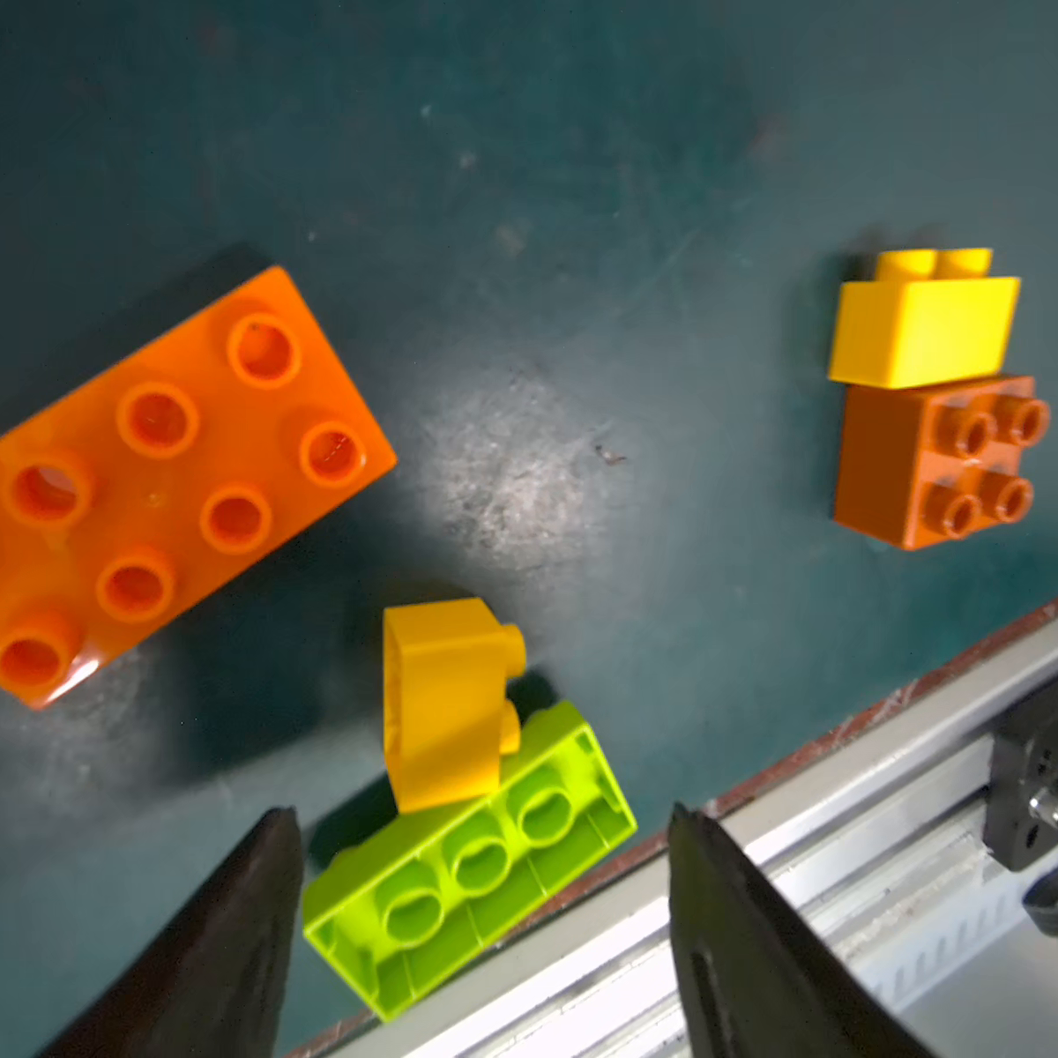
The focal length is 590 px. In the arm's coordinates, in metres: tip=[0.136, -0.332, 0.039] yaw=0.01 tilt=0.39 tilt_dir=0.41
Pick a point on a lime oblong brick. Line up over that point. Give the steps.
Lime oblong brick: at (470, 861)
Where the gripper would land: (467, 795)
Gap right in the picture ≈ 0.002 m
Gap up in the picture ≈ -0.020 m
Picture right, in the arm's axes = (cos(yaw), sin(yaw)) = (cos(0.01), sin(0.01)) = (1.000, 0.010)
Picture up, in the arm's axes = (-sin(yaw), cos(yaw)) = (-0.010, 1.000)
Move = gap right × picture right + gap up × picture up = 0.002 × (1.000, 0.010) + (-0.020) × (-0.010, 1.000) = (0.002, -0.020) m
New position = tip + move = (0.136, -0.332) + (0.002, -0.020) = (0.138, -0.352) m
Distance to move = √(0.002² + (-0.020)²) = 0.02010 m
Lined up before moving (within 0.02 m)? 0.02010 ≥ 0.02, so no
